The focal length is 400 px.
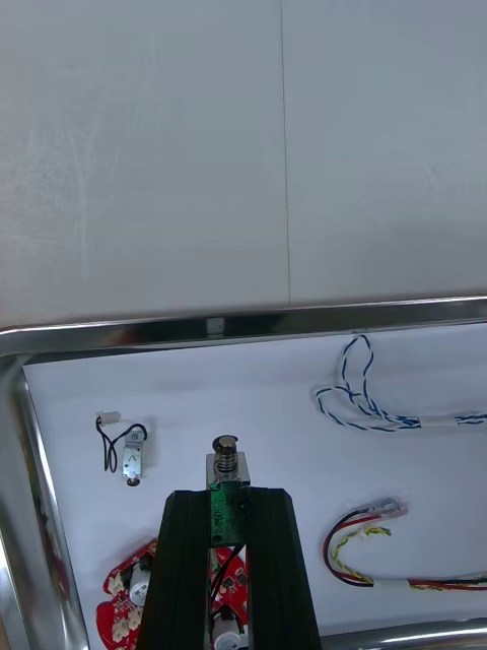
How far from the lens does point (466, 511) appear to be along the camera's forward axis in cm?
24.2

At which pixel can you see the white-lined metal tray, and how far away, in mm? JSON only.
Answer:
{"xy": [245, 325], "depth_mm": 169}

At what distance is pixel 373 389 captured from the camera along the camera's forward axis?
0.704 ft

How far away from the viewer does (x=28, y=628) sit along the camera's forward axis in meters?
0.212

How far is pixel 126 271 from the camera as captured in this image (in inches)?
7.51

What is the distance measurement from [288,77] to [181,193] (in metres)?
0.069

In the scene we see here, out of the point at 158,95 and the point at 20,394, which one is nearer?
the point at 158,95

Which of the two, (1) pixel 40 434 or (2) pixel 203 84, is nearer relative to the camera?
(2) pixel 203 84

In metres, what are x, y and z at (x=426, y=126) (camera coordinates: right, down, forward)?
(0.090, -0.088, 0.183)

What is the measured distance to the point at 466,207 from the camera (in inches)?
7.66

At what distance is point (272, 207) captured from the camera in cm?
18.8

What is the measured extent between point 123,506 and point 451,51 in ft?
0.919

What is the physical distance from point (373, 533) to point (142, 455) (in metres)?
0.149

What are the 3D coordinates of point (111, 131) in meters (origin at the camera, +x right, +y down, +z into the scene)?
(-0.054, -0.081, 0.175)

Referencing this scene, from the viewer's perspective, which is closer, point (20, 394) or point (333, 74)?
point (333, 74)

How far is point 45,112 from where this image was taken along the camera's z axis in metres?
0.171

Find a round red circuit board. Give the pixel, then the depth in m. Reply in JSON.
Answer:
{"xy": [125, 602], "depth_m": 0.224}

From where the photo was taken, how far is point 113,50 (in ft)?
0.547

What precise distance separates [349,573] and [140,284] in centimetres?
21.9
